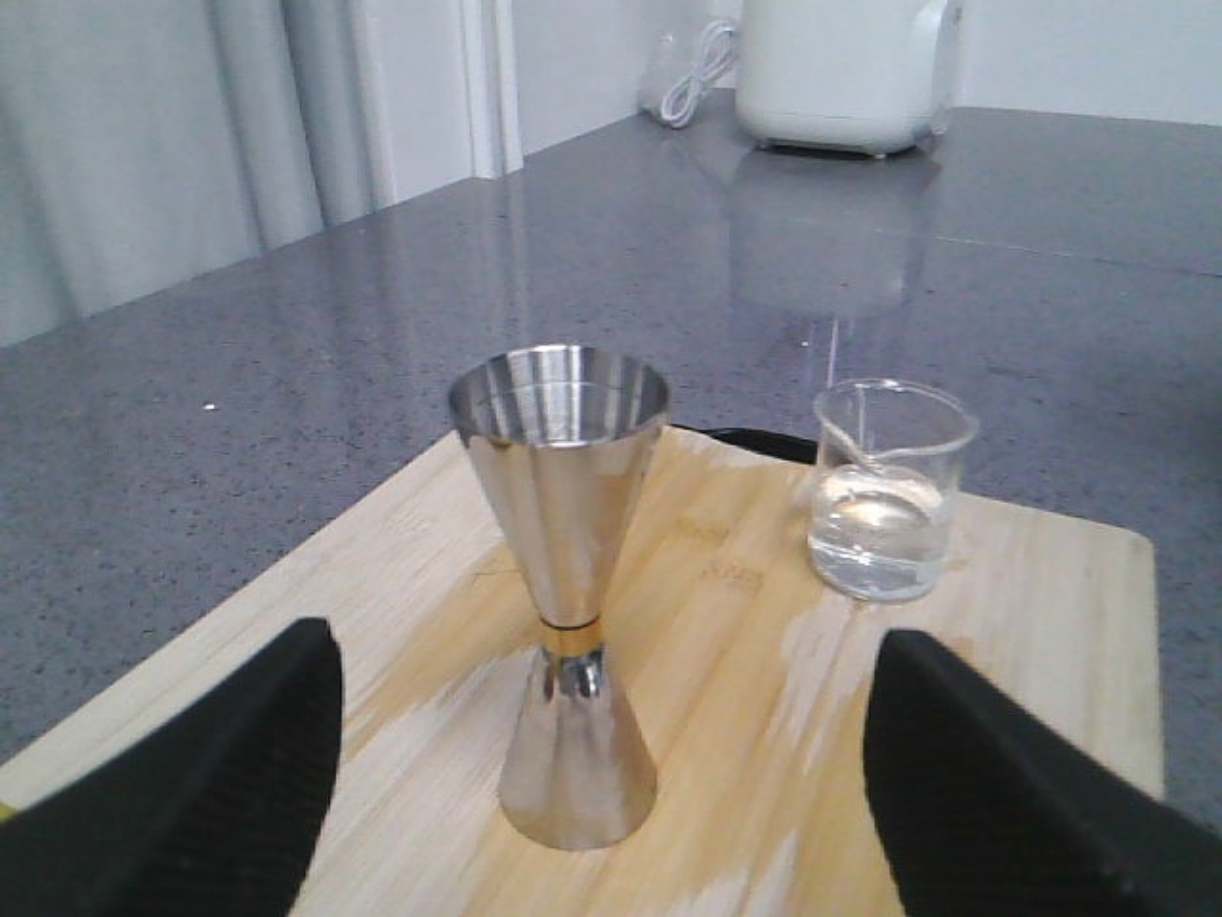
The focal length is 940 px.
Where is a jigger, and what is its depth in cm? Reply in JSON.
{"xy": [558, 421], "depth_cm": 20.7}
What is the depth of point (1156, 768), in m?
0.253
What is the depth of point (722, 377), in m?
0.506
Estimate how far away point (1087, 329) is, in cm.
56.4
